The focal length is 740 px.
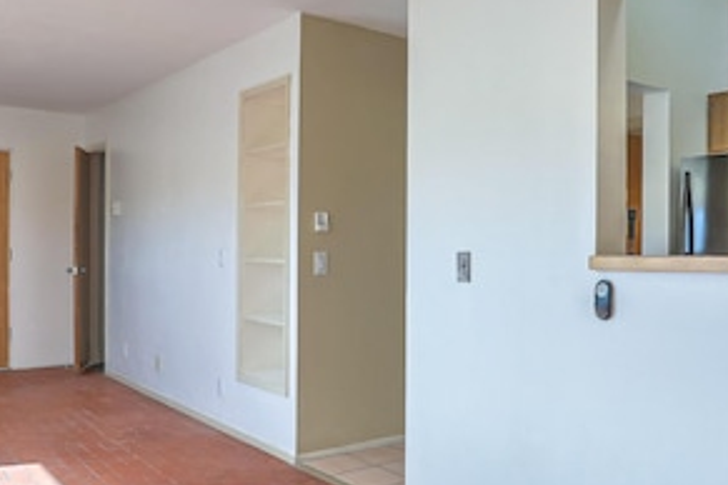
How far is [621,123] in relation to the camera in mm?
2617

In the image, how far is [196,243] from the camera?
17.5 ft

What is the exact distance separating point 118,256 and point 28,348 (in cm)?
150

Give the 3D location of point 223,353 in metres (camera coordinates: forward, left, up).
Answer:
(4.95, 0.92, -0.74)

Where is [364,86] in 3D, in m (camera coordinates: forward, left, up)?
(4.43, -0.01, 0.92)

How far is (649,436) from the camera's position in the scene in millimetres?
2375

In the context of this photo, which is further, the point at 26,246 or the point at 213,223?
the point at 26,246

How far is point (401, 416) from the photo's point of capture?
15.1 feet

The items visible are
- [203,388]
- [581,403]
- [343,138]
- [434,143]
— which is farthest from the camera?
[203,388]

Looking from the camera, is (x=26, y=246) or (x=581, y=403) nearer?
(x=581, y=403)

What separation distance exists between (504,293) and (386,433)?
1.93m

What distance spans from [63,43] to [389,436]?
10.7ft

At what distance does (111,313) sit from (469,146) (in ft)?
15.9

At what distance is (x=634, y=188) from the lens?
240 inches

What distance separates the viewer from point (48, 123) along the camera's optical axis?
7.47 metres

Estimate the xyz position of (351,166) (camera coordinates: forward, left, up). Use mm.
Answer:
(4391, 64, 446)

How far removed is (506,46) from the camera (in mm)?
2909

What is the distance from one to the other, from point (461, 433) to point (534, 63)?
5.05 feet

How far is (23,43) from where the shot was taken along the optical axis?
496cm

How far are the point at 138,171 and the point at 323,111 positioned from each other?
2.66m

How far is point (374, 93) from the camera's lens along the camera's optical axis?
14.7 ft

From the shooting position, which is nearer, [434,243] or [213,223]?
[434,243]

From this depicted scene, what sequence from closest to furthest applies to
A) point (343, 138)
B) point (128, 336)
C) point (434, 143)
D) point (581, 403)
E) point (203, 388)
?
point (581, 403)
point (434, 143)
point (343, 138)
point (203, 388)
point (128, 336)
